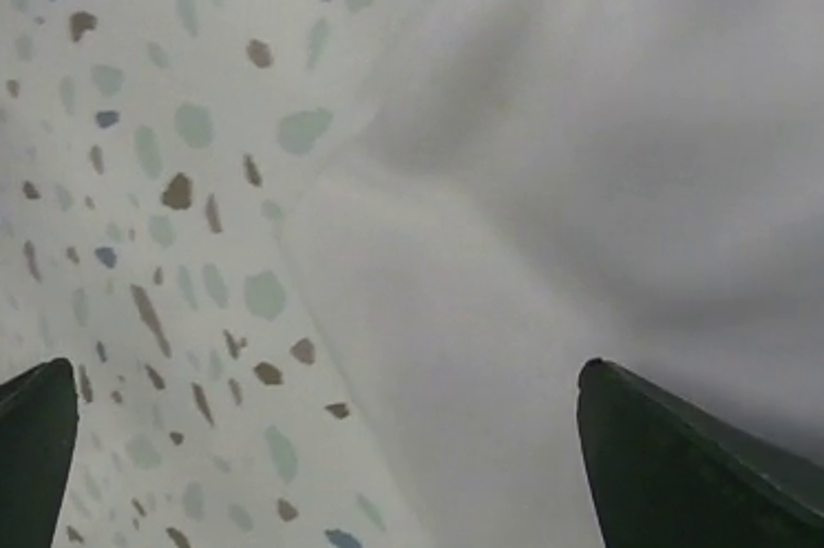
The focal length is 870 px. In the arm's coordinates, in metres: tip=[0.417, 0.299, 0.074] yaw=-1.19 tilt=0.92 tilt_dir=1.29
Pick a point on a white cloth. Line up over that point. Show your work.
White cloth: at (696, 138)
Spot straight below the gripper: (531, 285)
Gap right in the picture: about 0.031 m
Gap up in the picture: about 0.037 m
Picture right, in the arm's axes = (cos(yaw), sin(yaw)) = (cos(-1.19), sin(-1.19)) = (0.372, -0.928)
Picture up, in the arm's axes = (-sin(yaw), cos(yaw)) = (0.928, 0.372)
Move = gap right * picture right + gap up * picture up = 0.031 * (0.372, -0.928) + 0.037 * (0.928, 0.372) = (0.046, -0.015) m
Goal = tip + move = (0.417, 0.299) + (0.046, -0.015) = (0.463, 0.284) m
Length of the move = sqrt(0.046^2 + (-0.015)^2) = 0.048 m
Lined up before moving (within 0.02 m)? 0.048 >= 0.02, so no
